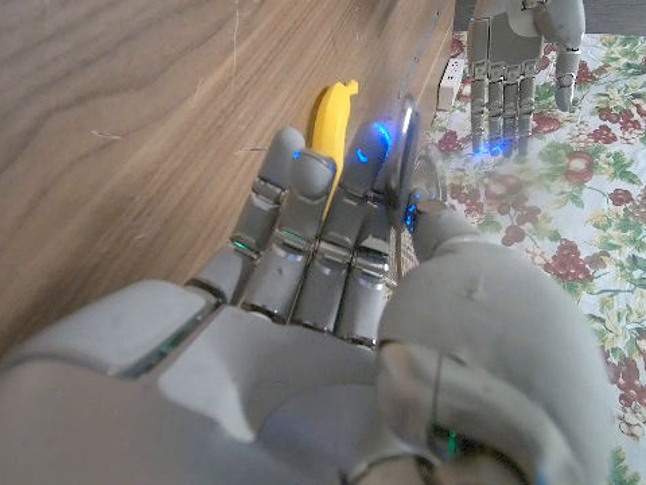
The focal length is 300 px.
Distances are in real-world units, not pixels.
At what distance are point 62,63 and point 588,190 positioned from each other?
2.765 ft

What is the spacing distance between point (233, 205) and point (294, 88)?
4.66 inches

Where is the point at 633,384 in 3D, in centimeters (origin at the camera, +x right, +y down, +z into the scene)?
(51.1, 21.6, 44.1)

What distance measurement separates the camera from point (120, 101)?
16.5cm

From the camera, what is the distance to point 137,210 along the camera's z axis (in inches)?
7.25

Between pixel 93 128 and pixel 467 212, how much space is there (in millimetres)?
692

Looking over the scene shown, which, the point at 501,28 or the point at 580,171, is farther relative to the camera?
the point at 580,171

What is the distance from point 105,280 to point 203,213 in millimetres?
70

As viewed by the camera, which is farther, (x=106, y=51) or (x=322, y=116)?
(x=322, y=116)

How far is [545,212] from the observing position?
2.041 feet

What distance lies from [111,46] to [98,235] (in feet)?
0.28

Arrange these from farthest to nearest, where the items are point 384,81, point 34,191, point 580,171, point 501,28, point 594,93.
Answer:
point 594,93 > point 580,171 > point 384,81 > point 501,28 > point 34,191

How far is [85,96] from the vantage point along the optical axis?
0.15 metres

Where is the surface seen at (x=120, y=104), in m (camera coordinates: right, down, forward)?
(-0.101, -0.064, 0.165)

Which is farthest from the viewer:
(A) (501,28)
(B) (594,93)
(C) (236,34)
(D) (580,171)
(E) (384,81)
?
(B) (594,93)

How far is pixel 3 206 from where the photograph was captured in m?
0.14

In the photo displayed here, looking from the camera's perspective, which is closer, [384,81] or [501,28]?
[501,28]

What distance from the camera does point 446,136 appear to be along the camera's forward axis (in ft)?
2.70

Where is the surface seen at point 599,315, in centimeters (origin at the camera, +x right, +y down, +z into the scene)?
(50.6, 12.4, 49.9)

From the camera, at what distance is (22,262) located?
146 mm

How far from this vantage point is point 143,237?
190mm

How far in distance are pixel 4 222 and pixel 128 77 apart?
0.269 feet

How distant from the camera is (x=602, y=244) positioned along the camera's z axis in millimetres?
554
